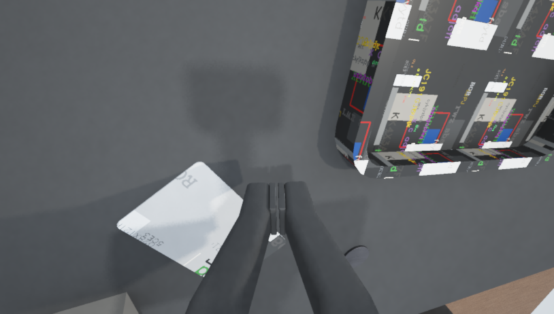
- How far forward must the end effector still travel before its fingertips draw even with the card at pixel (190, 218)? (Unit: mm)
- 15 mm
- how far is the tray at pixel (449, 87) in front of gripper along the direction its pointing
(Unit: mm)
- 63 mm
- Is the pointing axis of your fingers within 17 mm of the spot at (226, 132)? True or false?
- False
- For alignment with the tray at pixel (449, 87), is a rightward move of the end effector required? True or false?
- True
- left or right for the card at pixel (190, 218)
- Left
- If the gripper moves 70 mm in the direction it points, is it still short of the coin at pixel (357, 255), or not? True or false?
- False
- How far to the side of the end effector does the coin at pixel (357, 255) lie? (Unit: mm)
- Right: 63 mm
